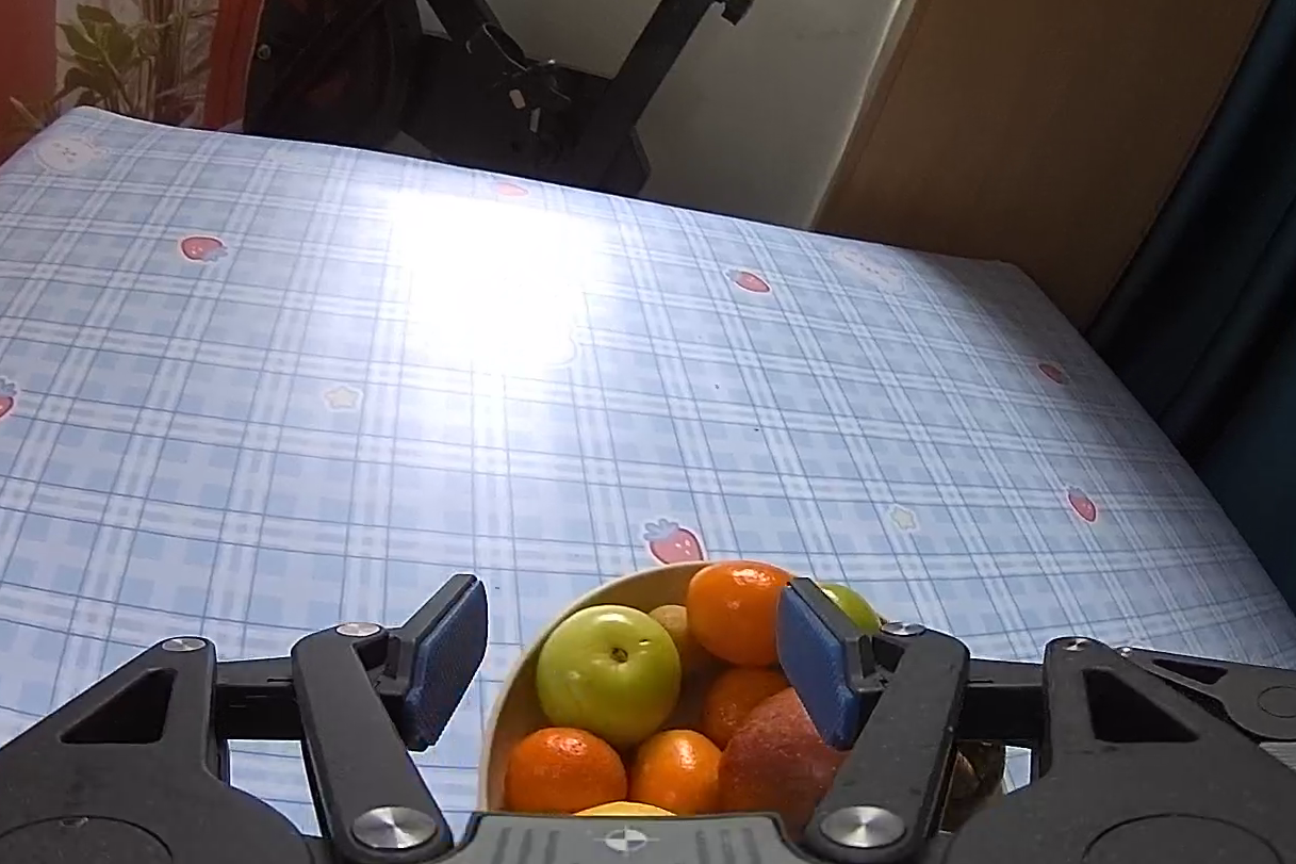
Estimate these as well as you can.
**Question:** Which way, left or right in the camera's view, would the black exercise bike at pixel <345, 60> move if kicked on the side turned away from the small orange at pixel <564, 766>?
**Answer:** Right.

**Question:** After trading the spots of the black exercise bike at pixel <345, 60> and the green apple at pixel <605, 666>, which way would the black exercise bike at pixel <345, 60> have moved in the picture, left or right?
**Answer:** Right.

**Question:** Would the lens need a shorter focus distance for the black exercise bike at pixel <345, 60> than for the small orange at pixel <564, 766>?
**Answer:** No.

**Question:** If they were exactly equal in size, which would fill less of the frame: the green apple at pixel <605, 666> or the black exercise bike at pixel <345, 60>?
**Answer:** The black exercise bike.

